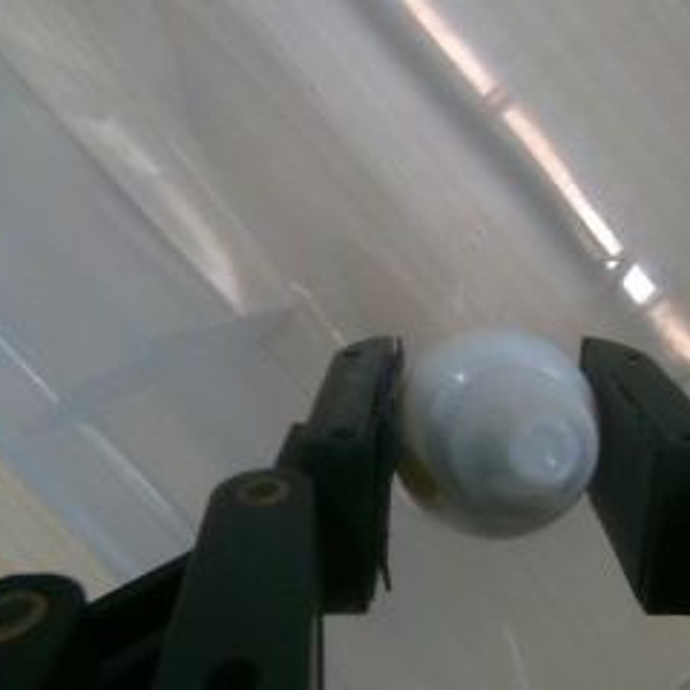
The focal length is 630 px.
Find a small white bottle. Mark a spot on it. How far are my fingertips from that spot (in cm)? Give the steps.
Where the fingertips would meet: at (476, 381), depth ≈ 11.2 cm
Small white bottle: at (498, 426), depth ≈ 7.7 cm
Forward = object depth − fingertip depth = 7.7 − 11.2 = -3.5 cm
Right of the fingertips ≈ 0.0 cm
Down from the fingertips ≈ 0.4 cm
Total distance = √(forward² + right² + down²) = √((-3.5)² + 0.0² + 0.4²) = 3.5 cm
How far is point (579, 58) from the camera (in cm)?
17.2
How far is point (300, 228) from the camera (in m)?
0.179
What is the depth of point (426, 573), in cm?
19.5
